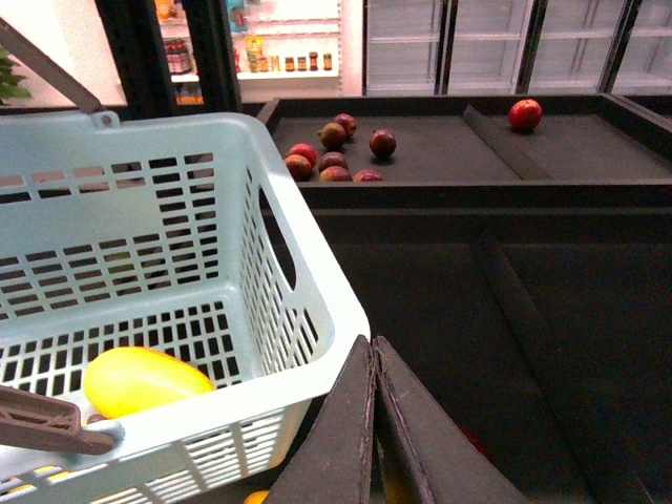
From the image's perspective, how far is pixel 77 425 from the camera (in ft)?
0.46

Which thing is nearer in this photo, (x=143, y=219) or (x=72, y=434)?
(x=72, y=434)

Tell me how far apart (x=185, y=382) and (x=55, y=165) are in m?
0.20

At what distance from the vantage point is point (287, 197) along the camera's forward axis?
0.29 meters

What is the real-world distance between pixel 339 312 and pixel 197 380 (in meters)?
0.18

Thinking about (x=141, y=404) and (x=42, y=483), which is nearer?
(x=42, y=483)

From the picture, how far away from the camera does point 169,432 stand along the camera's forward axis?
0.16 metres

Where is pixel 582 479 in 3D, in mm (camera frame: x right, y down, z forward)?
(272, 246, 457)

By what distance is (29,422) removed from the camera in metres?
0.13

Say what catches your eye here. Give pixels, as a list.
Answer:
- dark shelf (546, 316)

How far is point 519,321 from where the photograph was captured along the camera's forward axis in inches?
25.80

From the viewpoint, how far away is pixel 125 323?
437mm

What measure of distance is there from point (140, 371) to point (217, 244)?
0.505ft

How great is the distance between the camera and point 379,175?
38.75 inches

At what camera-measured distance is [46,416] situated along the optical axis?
0.438 feet

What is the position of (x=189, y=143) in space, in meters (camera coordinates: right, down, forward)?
(-0.129, -0.100, 0.366)

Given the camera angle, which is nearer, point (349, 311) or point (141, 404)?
point (349, 311)
